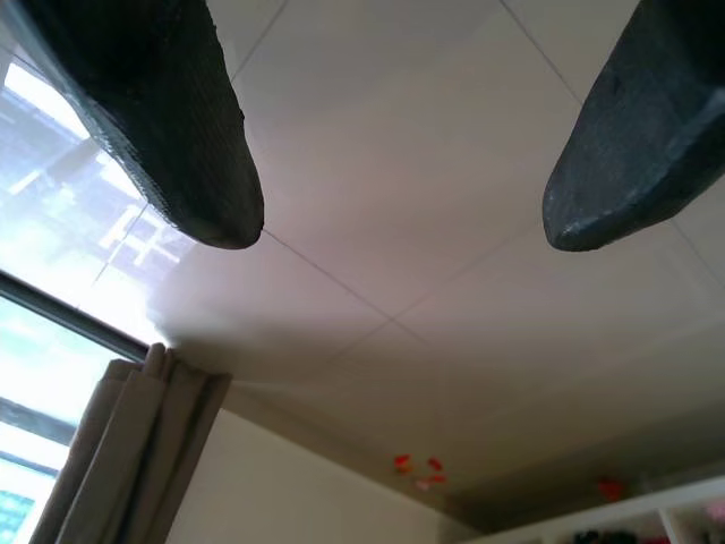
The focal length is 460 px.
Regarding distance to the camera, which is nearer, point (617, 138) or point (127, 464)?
point (617, 138)

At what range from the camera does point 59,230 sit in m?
0.979

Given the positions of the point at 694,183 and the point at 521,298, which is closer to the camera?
the point at 694,183

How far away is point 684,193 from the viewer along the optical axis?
7.0cm

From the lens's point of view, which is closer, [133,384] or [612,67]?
[612,67]

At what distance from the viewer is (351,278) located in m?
0.971

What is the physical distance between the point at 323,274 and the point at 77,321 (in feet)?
2.207

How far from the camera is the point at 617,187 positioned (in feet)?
0.251

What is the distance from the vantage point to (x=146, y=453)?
113.4 centimetres

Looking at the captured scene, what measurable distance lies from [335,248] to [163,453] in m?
0.702

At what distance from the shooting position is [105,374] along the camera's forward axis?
1158mm

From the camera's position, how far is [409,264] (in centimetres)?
93.2

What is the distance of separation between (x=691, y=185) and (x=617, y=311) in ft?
3.277

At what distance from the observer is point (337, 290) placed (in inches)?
39.72

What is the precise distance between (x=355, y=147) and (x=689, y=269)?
2.179 ft

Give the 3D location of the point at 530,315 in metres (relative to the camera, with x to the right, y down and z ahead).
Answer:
(0.358, 0.104, 0.979)

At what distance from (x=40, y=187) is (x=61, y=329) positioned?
42.2cm

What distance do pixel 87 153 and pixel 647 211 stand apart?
1000 mm

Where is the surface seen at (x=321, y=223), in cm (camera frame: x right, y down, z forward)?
(-8.1, -8.3, 89.6)

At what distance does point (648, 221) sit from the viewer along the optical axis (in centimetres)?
7.7

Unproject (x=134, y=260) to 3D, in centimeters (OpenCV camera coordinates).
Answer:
(-50.2, -1.5, 100.5)
